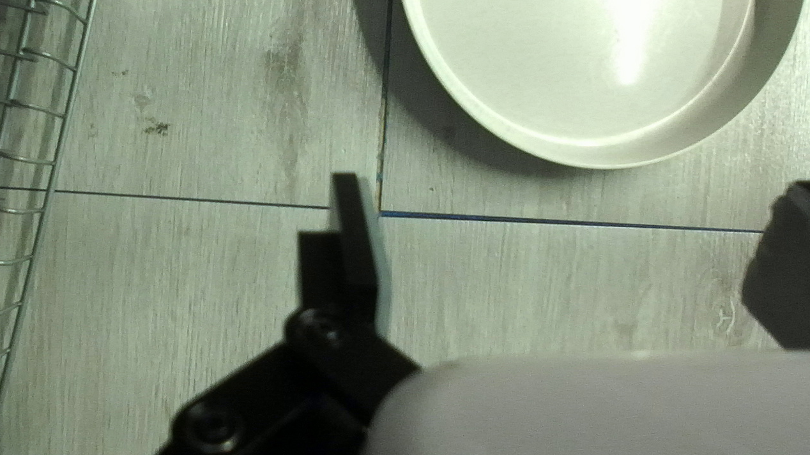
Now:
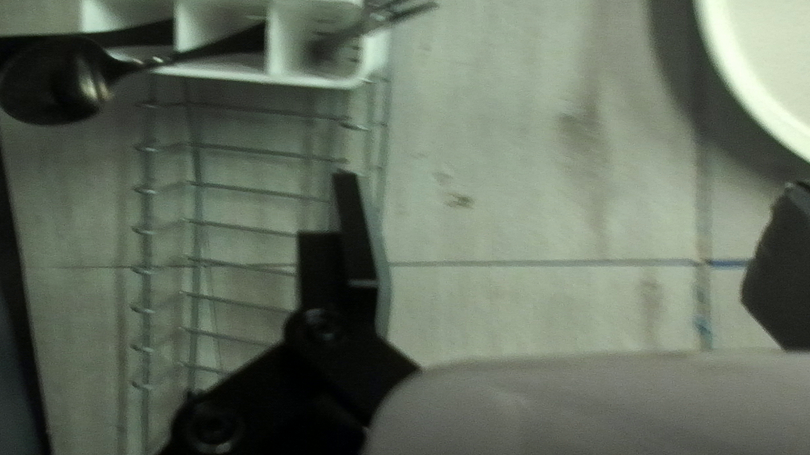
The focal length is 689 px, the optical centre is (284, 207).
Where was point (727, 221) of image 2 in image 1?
[398, 172]
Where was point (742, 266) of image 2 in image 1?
[414, 222]
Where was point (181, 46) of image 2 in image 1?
out of view
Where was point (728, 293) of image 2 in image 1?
[401, 248]
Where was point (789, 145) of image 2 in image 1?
[457, 107]
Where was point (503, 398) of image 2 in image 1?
on the gripper
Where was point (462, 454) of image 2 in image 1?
on the gripper
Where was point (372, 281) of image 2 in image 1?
on the gripper
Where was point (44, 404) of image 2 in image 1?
out of view
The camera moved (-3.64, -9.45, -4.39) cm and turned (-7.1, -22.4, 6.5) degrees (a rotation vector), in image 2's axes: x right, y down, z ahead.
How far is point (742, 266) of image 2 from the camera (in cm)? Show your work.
In image 1: (414, 222)
Lens distortion: small
With the camera's turn undone = (414, 222) rotated by (7.1, 22.4, -6.5) degrees = (731, 96)
Disparity in y = 96 - 266 = -170 px
Pixels from centre = 96 - 207 = -111 px
Depth = (focal length * move down - pixels from centre * move ahead) / disparity = (689 * (-9.45) - (-111) * (-4.39)) / (-170) = (-6511.05 - 487.29) / (-170) = -6998.34 / (-170) = 41.2 cm
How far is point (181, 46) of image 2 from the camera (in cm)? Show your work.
In image 1: out of view, so can't triangulate
Depth by eye: about 37.7 cm
